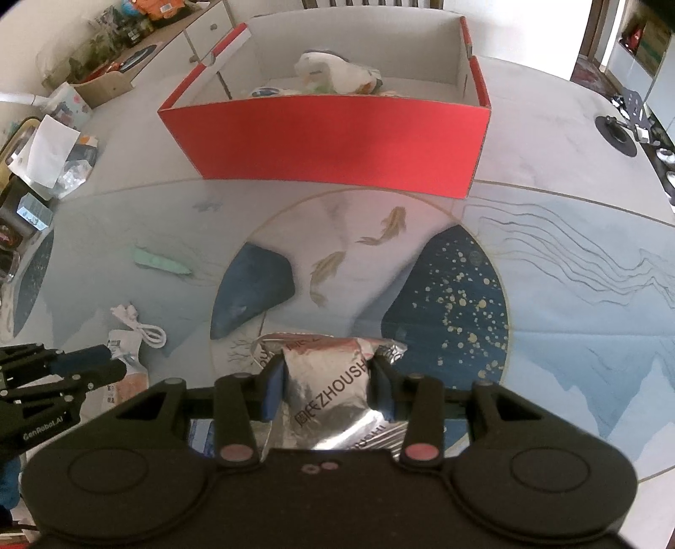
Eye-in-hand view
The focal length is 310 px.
the open red box at (338, 143) distance from lens: 9 inches
the patterned table mat at (570, 320) z-depth: 8 inches
the silver foil packet at (325, 392) z-depth: 5 inches
est. distance the open red box at (338, 143) to the patterned table mat at (570, 320): 9 inches
lens-to-point (301, 240) distance: 10 inches
distant one of point (222, 395), point (539, 328): point (539, 328)
proximity winner point (151, 292) vs point (538, 245): point (538, 245)
point (408, 379) vs point (402, 150) nearer: point (408, 379)
